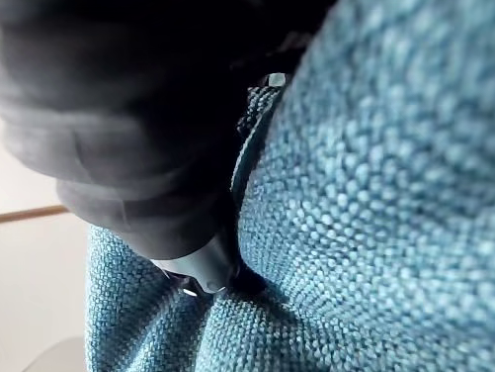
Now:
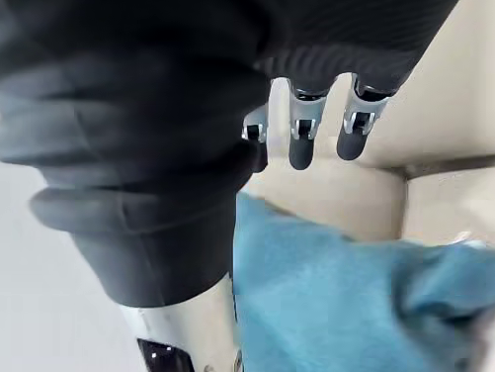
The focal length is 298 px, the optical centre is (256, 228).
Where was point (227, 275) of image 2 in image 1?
on the gripper
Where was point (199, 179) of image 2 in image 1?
on the gripper
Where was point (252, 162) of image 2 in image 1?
on the gripper
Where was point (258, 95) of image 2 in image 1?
on the gripper
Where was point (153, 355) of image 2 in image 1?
on the gripper
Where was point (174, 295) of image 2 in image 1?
on the gripper
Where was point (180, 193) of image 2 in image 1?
on the gripper
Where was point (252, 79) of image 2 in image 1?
on the gripper
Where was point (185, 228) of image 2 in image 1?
on the gripper
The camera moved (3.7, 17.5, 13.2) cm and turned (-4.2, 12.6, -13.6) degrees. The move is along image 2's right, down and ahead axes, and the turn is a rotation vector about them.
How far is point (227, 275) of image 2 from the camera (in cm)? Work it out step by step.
In image 1: it moves with the camera, so can't triangulate
Estimated depth ≈ 8.8 cm
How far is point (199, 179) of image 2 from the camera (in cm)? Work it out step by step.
In image 1: it moves with the camera, so can't triangulate
Estimated depth ≈ 6.7 cm
